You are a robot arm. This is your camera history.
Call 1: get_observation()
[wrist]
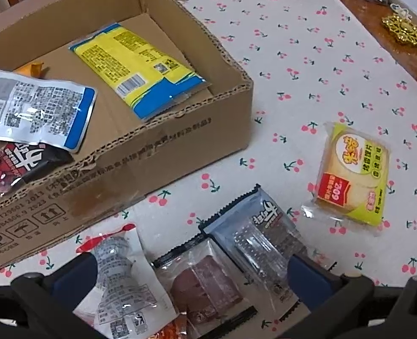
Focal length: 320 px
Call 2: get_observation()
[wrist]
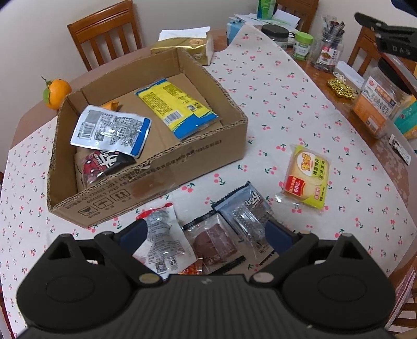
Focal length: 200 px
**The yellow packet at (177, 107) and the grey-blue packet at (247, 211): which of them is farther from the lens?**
The yellow packet

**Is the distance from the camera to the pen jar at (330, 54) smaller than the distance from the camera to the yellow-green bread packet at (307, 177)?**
No

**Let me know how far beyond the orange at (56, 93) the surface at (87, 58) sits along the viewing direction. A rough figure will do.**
49 cm

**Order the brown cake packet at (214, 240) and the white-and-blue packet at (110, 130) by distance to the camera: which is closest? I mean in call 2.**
The brown cake packet

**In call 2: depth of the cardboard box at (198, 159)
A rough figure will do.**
22 cm

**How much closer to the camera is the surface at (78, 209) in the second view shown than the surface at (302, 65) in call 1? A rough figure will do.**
14 cm

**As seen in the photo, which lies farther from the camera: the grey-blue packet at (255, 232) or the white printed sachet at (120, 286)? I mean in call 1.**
The grey-blue packet

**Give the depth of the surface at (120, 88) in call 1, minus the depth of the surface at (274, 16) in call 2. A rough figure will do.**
-66 cm

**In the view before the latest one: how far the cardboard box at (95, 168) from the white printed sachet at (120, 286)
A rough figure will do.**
8 cm

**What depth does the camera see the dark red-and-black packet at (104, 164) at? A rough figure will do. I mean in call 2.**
24 cm

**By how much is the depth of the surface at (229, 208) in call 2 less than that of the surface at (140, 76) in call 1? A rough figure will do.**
5 cm

